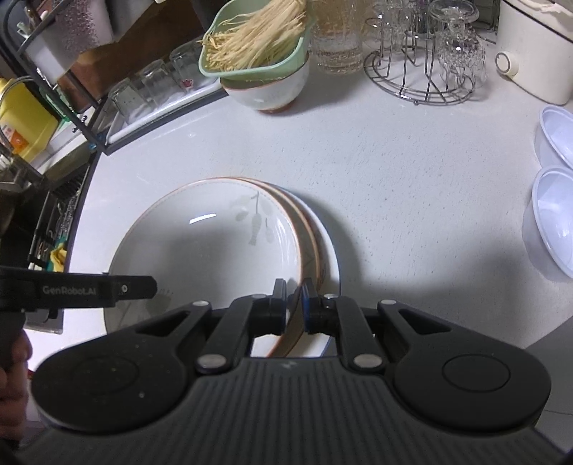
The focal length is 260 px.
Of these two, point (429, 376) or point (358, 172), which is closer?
point (429, 376)

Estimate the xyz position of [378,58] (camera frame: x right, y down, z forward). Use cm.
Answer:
(13.8, -25.3, 34.3)

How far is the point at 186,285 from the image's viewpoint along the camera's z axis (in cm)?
20.8

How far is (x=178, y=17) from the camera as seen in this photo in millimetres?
311

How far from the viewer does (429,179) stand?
23.8 cm

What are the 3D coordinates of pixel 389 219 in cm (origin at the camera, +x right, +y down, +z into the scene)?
(9.1, 0.0, 23.1)

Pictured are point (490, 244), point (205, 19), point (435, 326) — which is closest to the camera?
point (435, 326)

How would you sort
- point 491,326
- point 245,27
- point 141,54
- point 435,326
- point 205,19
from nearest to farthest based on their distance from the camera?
point 435,326 < point 491,326 < point 245,27 < point 205,19 < point 141,54

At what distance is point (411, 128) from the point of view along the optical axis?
273 millimetres

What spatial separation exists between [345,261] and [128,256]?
0.188 m

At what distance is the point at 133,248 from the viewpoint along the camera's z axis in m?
0.198

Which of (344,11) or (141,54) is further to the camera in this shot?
(141,54)

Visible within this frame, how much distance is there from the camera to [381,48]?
1.074 feet

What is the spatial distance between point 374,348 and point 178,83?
49.0 centimetres

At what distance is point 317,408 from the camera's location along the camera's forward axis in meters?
0.042

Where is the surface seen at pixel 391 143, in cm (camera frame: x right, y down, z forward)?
(11.1, -8.4, 26.9)

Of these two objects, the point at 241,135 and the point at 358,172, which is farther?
the point at 241,135

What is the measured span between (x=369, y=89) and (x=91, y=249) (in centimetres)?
46.1

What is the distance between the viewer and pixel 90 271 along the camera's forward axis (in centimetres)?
29.4

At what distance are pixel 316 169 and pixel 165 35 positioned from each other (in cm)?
35.7

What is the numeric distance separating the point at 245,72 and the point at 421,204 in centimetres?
22.2

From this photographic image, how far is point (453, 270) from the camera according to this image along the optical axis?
0.195 m

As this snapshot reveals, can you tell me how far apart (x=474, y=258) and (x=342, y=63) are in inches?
12.16
